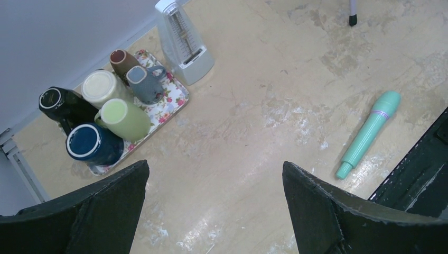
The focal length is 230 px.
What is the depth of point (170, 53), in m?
0.515
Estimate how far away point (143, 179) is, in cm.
13.9
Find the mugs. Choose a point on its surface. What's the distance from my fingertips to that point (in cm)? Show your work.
Where the fingertips would meet: pixel (215, 166), depth ≈ 14.8 cm
Mugs: pixel (124, 117), depth ≈ 46.1 cm
Ahead = object depth − fingertip depth = 46.1 − 14.8 = 31.3 cm
Right of the fingertips ≈ -20.1 cm
Down from the fingertips ≈ -4.7 cm
Straight-line distance = √(ahead² + right² + down²) = √(31.3² + (-20.1)² + (-4.7)²) = 37.5 cm
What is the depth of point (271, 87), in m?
0.574
